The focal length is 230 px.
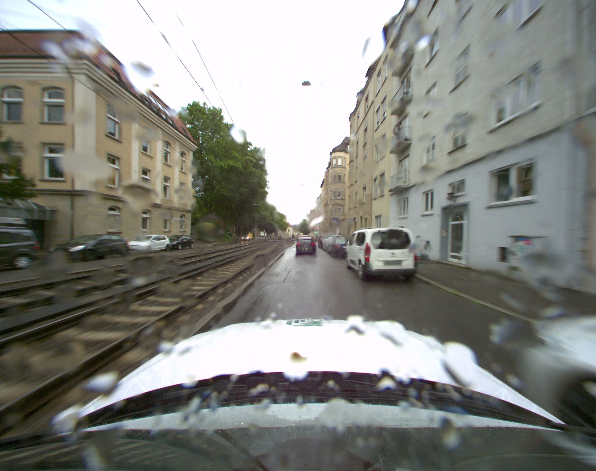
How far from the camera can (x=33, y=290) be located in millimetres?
5959

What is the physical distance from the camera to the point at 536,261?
20.2 feet

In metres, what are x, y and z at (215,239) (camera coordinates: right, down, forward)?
(-13.78, 0.71, 38.07)

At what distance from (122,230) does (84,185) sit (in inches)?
188

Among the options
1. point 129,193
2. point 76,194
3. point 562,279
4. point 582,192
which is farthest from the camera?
point 129,193

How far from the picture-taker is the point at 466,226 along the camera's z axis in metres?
9.45

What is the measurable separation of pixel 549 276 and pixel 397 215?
10290 mm

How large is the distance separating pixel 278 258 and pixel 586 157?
12972mm

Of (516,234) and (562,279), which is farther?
(516,234)

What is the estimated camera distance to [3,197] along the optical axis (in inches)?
478

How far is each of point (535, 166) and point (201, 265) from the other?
12540mm

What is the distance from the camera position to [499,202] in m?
7.75

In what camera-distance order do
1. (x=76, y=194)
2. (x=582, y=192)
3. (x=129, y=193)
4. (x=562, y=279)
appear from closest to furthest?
(x=582, y=192) < (x=562, y=279) < (x=76, y=194) < (x=129, y=193)

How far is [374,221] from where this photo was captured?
21.1 m

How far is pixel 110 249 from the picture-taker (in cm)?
1410

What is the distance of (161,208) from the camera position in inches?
1030

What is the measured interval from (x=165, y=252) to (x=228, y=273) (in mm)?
13204

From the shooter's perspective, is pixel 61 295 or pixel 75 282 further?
pixel 75 282

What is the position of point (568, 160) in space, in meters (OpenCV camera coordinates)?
(6.82, -1.87, 5.56)

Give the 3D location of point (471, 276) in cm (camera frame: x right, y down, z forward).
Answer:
(565, 133, 726)

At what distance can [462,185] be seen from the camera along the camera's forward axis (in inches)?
380

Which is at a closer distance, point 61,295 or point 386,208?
point 61,295

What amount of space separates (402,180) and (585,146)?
10.3 m
